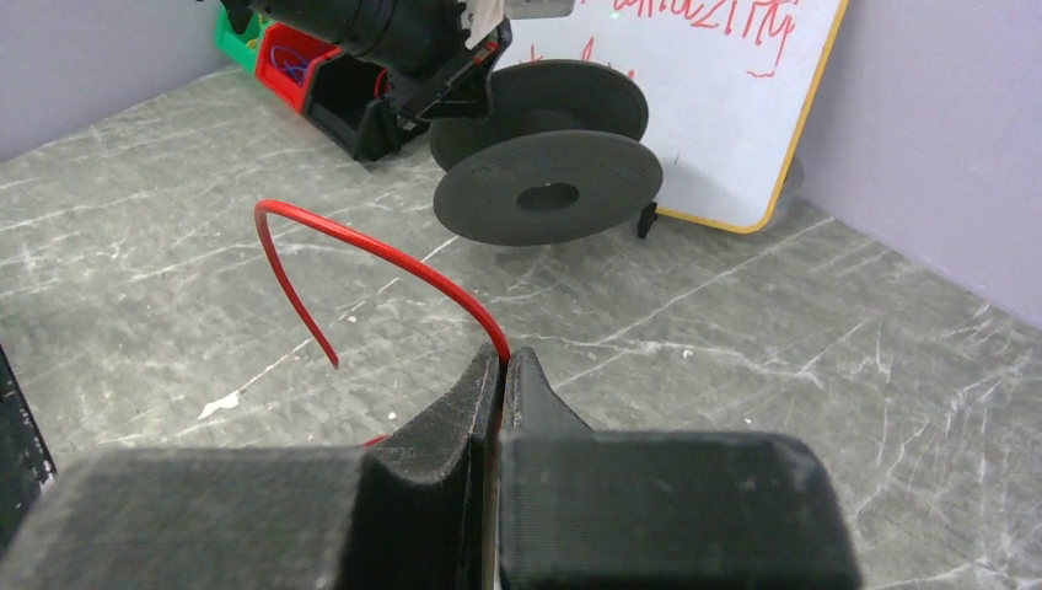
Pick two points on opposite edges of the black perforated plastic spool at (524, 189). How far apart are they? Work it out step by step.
Physical size ≈ 18.8 cm
Edges: (434, 198), (662, 177)
Apparent size = √((662 − 434)² + (198 − 177)²) = 229 px
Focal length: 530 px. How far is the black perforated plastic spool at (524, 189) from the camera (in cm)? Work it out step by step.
Distance from the camera = focal length × physical size ÷ apparent size = 530 × 18.8 ÷ 229 = 43.5 cm
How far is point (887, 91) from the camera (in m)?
0.484
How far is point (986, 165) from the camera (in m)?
0.461
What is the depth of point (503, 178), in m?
0.415
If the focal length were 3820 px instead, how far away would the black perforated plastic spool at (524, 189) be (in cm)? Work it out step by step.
Distance from the camera = focal length × physical size ÷ apparent size = 3820 × 18.8 ÷ 229 = 313.6 cm
